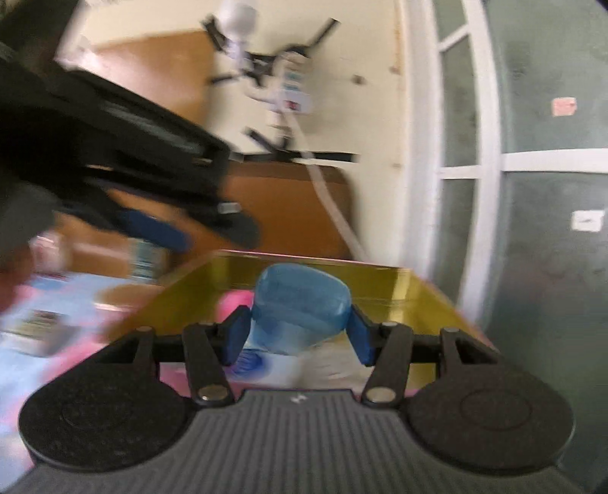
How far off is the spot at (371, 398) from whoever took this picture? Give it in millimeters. 53 mm or so.
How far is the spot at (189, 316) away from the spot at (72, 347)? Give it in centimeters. It comes to 15.0 cm.
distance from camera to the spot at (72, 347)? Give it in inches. 8.2 in or so.
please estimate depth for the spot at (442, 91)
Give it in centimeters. 44.1 cm.
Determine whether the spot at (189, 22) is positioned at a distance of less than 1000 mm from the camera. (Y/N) Y
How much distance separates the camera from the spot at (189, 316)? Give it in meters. That's 0.313 m.
